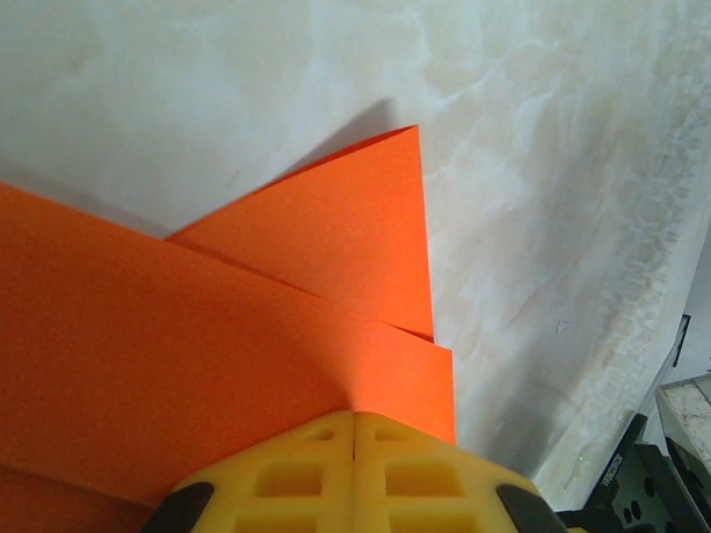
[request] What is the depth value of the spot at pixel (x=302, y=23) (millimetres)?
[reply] 63 mm
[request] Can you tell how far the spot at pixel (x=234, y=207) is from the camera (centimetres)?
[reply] 6.2 cm
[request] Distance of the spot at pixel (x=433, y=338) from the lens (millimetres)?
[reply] 105 mm
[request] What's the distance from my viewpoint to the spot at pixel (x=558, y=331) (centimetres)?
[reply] 18.8 cm
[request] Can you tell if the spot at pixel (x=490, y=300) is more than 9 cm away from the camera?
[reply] yes
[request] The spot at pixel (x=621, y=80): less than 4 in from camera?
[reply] no
